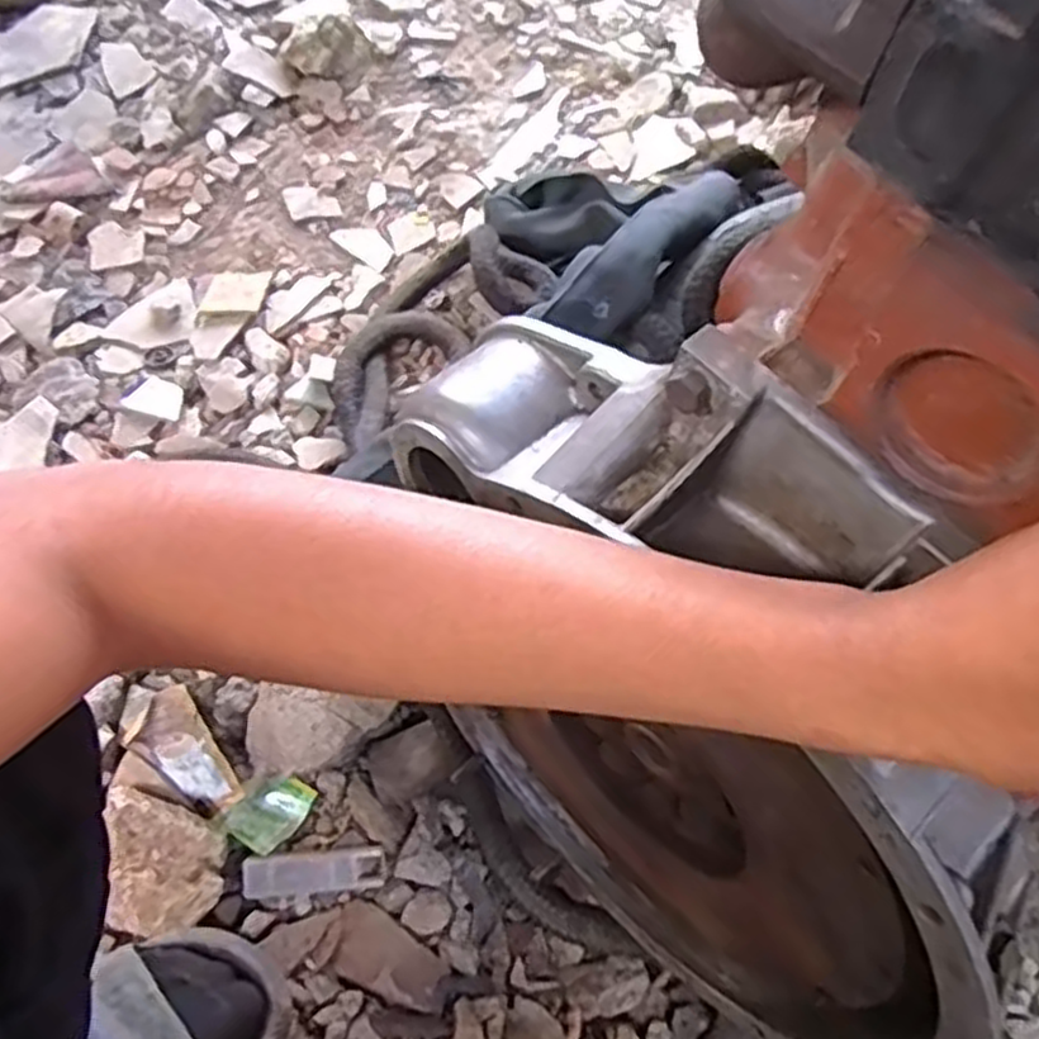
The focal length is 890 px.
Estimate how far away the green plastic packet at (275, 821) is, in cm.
68.3
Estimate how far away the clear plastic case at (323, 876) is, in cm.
66.3
